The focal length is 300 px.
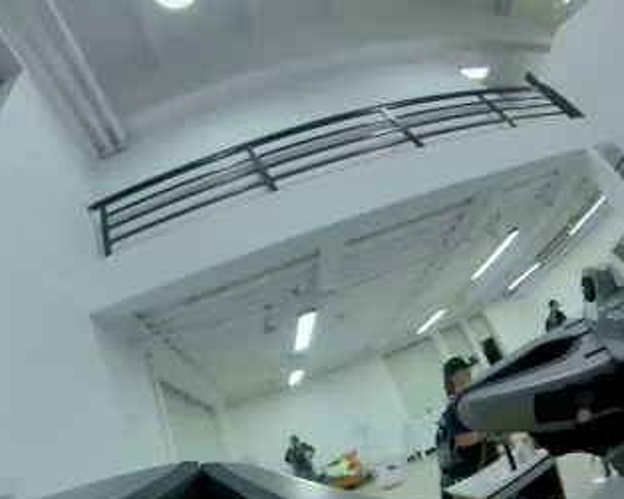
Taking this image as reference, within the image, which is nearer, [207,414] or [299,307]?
[299,307]

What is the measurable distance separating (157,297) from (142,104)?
2.607 meters

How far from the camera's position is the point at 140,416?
1.851m

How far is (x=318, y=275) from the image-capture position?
3.125 meters

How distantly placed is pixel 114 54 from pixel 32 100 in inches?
44.14

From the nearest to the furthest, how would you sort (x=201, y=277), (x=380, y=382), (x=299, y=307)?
1. (x=201, y=277)
2. (x=299, y=307)
3. (x=380, y=382)

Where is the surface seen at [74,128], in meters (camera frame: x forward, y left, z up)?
(2.569, 2.396, 1.489)

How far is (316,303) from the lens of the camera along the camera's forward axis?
3.512 m

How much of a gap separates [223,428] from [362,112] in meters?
5.741

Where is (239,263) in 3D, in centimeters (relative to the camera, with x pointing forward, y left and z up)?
(208.3, 49.4, -8.9)

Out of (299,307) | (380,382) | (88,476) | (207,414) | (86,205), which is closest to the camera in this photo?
(88,476)

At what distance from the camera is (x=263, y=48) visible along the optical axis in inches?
138.49

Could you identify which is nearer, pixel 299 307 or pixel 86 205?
pixel 86 205

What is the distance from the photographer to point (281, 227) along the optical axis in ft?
7.105

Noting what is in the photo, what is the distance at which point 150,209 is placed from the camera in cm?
243.8

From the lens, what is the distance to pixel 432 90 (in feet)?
13.008

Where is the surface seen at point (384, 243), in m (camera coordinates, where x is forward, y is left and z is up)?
(3.429, -0.771, 0.071)

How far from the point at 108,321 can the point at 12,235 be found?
1.002 meters

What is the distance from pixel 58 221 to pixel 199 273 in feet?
3.814

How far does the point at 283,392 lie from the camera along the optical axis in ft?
20.278

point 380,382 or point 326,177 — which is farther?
point 380,382

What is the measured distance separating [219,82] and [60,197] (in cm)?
242.6

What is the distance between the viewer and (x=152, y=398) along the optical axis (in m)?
2.267
